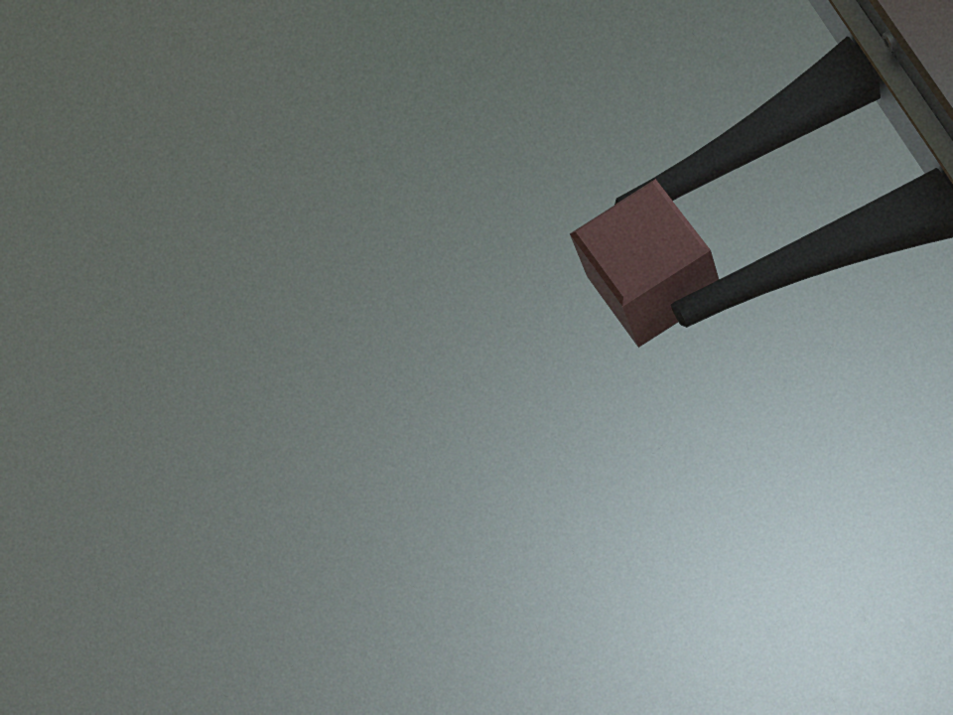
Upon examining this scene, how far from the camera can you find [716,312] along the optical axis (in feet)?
1.55

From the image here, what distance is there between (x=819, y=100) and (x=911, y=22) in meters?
0.03

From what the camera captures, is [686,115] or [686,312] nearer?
[686,312]

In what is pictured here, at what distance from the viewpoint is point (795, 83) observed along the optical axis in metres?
0.49

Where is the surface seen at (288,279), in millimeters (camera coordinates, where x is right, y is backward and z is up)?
(-149, -1582, 62)

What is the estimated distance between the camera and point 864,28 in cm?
48.7

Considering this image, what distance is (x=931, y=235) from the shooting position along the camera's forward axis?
0.47 m

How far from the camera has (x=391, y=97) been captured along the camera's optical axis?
163.6 centimetres

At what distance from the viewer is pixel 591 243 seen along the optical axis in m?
0.47

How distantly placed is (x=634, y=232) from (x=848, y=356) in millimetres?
1128

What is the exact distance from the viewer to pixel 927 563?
1519 mm

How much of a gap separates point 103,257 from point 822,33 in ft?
2.03

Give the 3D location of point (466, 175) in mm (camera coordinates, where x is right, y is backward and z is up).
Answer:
(-8, -1615, 147)

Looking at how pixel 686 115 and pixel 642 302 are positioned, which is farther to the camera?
pixel 686 115

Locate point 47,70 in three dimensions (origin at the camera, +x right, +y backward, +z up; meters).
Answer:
(-0.352, -1.637, 0.236)

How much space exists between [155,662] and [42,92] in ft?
1.58

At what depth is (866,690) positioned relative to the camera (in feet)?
4.88

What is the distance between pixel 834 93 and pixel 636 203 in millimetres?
57

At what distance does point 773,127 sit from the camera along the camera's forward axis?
19.16 inches

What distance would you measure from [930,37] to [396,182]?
1.16 meters
